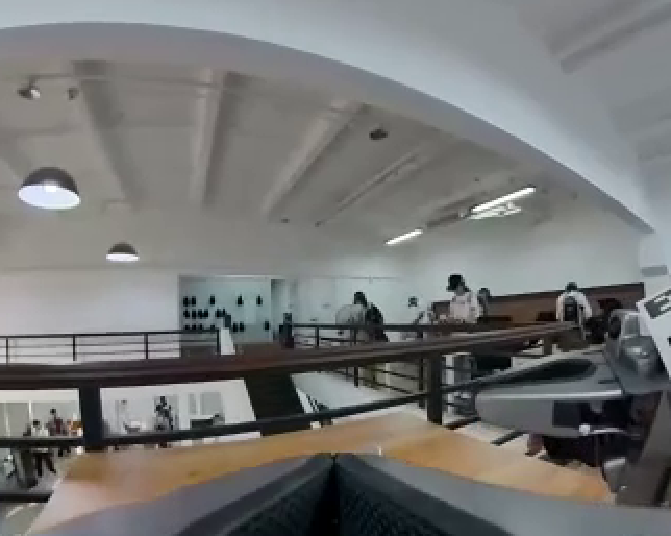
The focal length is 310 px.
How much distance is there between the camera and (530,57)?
218.1cm

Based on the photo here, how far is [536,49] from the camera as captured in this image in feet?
7.45

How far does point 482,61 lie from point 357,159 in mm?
3094

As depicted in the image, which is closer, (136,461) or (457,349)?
(136,461)

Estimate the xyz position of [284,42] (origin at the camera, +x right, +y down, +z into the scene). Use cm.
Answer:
(-19.7, -89.2, 111.0)

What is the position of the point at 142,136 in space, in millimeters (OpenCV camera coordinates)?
(-2679, -1894, 3900)

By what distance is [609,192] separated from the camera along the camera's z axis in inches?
96.76

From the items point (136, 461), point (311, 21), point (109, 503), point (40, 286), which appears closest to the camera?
point (109, 503)

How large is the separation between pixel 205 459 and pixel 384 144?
14.847 feet

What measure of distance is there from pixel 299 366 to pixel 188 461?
45.0 cm

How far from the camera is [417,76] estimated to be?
1414 millimetres

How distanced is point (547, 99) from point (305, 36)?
6.960ft

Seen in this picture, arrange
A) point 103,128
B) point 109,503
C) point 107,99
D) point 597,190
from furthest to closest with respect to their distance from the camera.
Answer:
1. point 103,128
2. point 107,99
3. point 597,190
4. point 109,503

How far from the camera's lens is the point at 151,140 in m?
4.04

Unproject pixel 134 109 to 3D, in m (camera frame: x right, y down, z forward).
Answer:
(-2.470, -2.020, 3.354)

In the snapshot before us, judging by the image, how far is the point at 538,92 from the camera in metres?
2.10

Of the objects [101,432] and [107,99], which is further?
[107,99]

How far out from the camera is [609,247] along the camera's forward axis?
423.3 centimetres

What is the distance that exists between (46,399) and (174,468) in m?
6.44

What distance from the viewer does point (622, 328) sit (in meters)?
0.18

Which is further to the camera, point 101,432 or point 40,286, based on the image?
point 40,286

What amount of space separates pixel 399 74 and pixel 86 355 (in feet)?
22.08

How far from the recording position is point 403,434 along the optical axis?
0.79m
